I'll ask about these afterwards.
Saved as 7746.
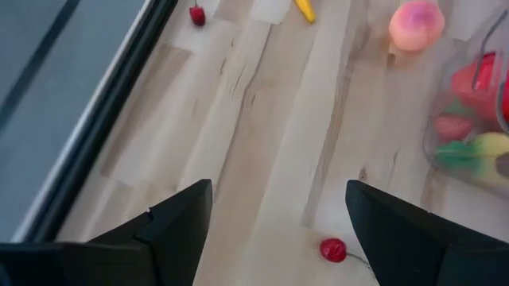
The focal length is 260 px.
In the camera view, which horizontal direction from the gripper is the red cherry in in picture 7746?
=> right
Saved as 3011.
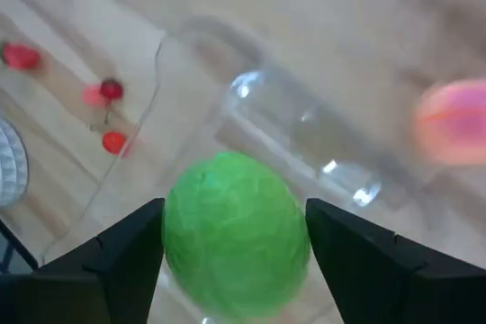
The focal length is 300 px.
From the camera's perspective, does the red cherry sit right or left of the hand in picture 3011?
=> left
